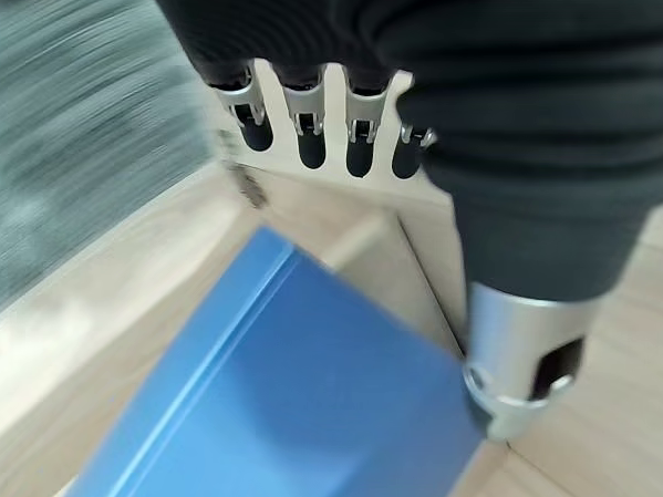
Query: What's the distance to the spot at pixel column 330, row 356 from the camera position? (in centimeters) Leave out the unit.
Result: 12.3
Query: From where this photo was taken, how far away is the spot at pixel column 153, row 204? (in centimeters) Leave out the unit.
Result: 51.8
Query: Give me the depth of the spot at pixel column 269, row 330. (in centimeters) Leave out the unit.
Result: 10.7
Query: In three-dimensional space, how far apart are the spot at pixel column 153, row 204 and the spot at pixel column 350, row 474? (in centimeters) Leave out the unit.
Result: 49.1
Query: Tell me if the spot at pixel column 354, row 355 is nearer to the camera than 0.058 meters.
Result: nope
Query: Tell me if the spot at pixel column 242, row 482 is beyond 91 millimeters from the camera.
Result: yep
